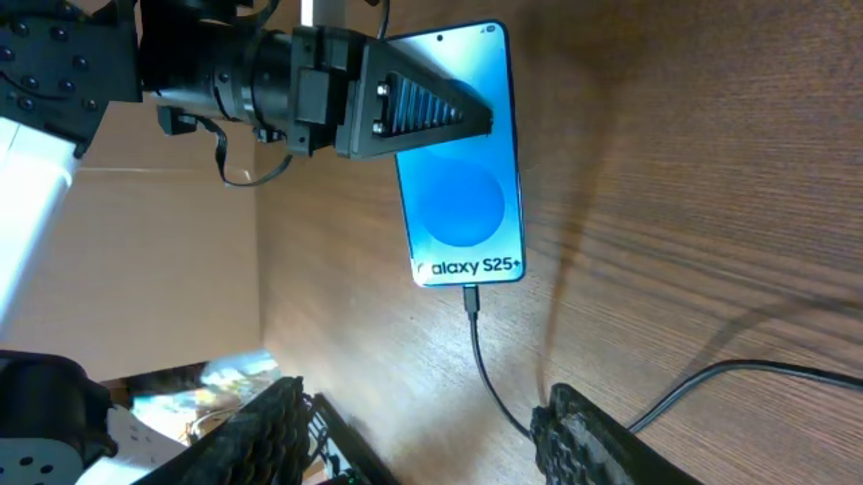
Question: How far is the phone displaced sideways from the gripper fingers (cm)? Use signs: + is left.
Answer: -2

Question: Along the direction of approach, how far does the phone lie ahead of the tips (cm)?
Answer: 19

